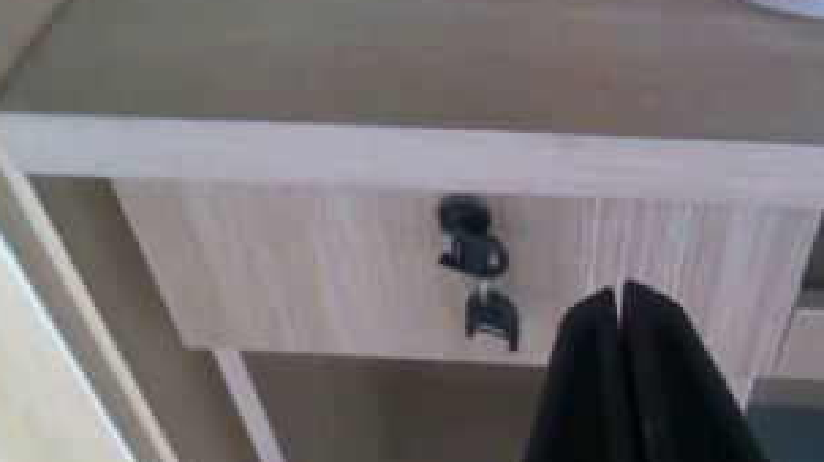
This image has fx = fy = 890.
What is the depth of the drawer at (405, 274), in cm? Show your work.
Real size ≈ 29.1 cm
Edges: (150, 263), (796, 292)
Apparent size = sqrt((796 - 150)^2 + (292 - 263)^2) = 647 px
Distance from the camera = focal length * real size / apparent size = 890 * 29.1 / 647 = 40.0 cm
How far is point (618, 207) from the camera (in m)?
0.359
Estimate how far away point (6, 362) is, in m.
0.420
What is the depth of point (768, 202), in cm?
33.9
